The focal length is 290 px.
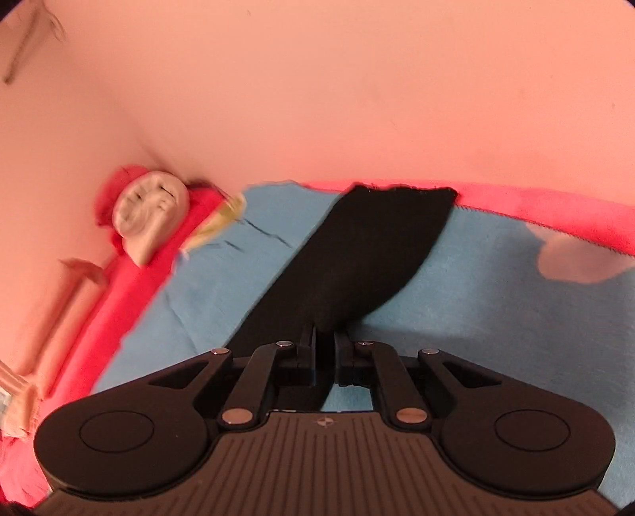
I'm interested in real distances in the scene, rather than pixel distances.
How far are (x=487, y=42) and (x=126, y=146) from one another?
4.742 ft

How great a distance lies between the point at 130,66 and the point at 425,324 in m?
0.85

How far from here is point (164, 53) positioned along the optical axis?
0.39 m

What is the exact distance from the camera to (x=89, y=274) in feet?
2.55

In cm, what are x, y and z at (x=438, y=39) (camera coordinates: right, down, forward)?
(8.4, -15.9, 15.8)

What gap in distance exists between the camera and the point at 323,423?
0.06 m

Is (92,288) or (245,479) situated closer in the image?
(245,479)

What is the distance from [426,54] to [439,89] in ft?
0.11

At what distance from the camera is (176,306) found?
1.006 ft

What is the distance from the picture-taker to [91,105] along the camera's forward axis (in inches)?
35.71

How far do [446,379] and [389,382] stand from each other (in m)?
0.01

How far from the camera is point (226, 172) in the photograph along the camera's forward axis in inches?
27.13

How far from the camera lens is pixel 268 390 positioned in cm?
7.0

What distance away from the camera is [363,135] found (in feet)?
0.98

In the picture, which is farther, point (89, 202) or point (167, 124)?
point (89, 202)

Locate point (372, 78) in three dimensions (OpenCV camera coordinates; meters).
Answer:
(0.045, -0.163, 0.229)

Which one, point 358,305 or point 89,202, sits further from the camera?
point 89,202

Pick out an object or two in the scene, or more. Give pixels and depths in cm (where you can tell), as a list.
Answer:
- black pants [357,254]
- pink wall [357,99]: 26.3 cm
- blue sheet [476,317]
